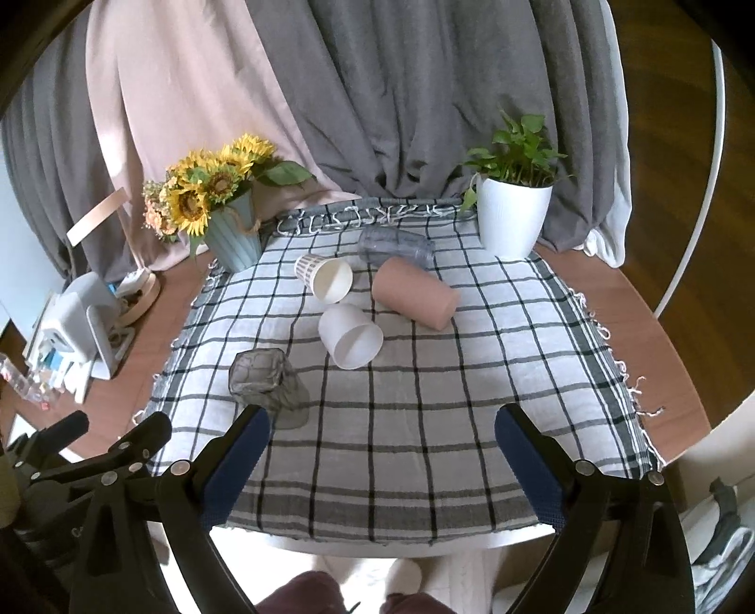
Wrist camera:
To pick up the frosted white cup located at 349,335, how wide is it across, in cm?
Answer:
about 8.5 cm
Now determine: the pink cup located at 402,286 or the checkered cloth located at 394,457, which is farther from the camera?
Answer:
the pink cup
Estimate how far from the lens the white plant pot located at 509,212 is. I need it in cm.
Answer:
about 42.2 cm
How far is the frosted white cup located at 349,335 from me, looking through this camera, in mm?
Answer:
about 335 mm
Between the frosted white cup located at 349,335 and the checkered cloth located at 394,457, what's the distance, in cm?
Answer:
about 14.6 cm
